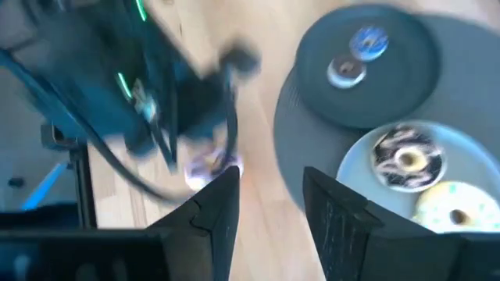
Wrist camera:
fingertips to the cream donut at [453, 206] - 228 mm right, then 118 mm down, then 151 mm forward
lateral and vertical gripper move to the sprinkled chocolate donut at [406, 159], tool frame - 191 mm right, then 79 mm down
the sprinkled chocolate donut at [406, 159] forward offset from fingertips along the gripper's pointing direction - 197 mm
